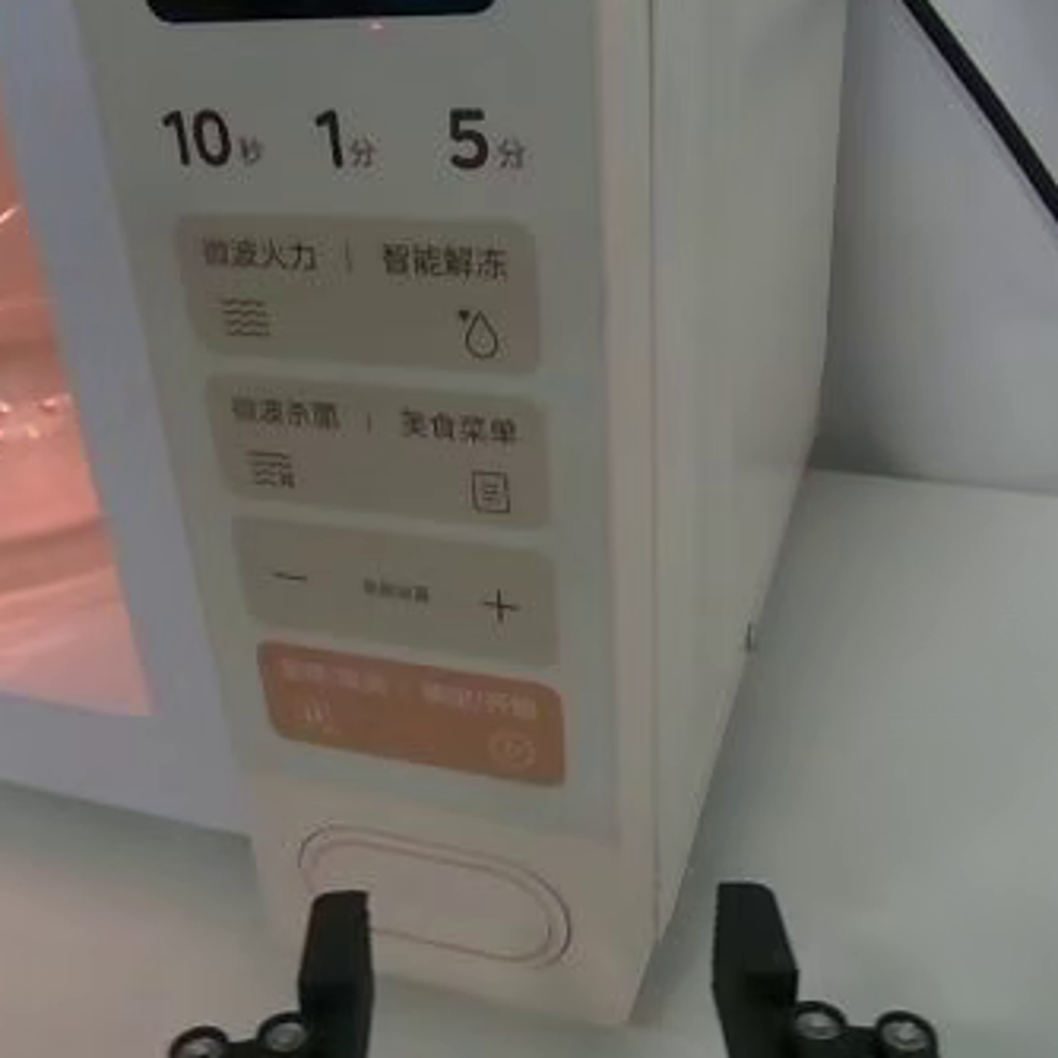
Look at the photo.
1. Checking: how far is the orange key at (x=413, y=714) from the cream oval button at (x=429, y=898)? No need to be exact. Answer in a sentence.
A string stretched from the orange key to the cream oval button would measure 2 inches.
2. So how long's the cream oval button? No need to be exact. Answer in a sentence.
At full length, the cream oval button measures close to 2 inches.
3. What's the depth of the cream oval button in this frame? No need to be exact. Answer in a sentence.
Measured from the camera, the cream oval button is 10 inches away.
